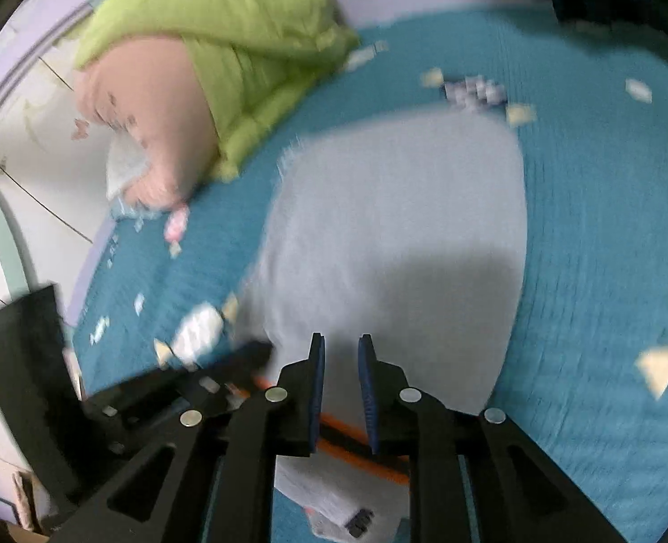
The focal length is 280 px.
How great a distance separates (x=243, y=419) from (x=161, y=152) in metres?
0.490

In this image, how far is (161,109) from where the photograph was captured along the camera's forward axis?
0.335 m

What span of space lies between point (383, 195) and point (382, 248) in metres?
0.054

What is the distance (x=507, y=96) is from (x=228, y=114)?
44.9cm

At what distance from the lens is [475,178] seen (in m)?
0.197

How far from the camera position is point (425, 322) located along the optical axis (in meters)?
0.172

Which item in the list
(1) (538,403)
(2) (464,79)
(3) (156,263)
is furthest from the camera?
(3) (156,263)

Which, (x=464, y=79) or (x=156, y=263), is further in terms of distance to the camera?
(x=156, y=263)

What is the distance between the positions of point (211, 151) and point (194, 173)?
0.054 m

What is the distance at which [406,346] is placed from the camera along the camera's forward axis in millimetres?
171

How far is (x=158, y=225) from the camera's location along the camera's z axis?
0.541 metres

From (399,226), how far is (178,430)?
0.197 meters

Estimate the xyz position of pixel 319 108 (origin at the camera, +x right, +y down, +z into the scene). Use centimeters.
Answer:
(-2.5, -27.9, 41.6)

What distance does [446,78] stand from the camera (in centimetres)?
29.0

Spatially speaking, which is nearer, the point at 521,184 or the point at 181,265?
the point at 521,184

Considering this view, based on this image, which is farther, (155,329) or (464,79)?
(155,329)

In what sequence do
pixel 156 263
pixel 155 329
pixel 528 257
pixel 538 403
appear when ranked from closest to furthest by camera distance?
pixel 538 403, pixel 528 257, pixel 155 329, pixel 156 263

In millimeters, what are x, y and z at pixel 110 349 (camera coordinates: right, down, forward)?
(-483, 166, 434)

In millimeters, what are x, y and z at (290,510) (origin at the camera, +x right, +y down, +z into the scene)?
(-34, 181, 149)

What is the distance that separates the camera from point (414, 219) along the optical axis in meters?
0.209

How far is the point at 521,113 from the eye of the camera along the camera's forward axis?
0.203 meters

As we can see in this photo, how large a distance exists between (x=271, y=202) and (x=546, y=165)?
308 mm

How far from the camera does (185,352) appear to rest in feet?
0.935
